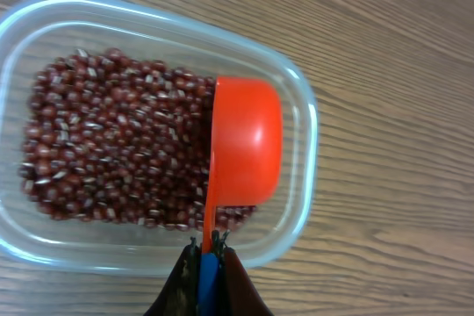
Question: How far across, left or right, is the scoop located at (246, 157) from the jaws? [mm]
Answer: 11 mm to the right

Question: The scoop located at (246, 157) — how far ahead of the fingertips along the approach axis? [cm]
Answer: 2.9 cm

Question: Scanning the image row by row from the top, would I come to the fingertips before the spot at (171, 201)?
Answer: no

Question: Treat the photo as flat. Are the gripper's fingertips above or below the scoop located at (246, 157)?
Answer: below

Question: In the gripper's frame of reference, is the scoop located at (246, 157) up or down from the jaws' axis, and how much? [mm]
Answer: 25 mm up

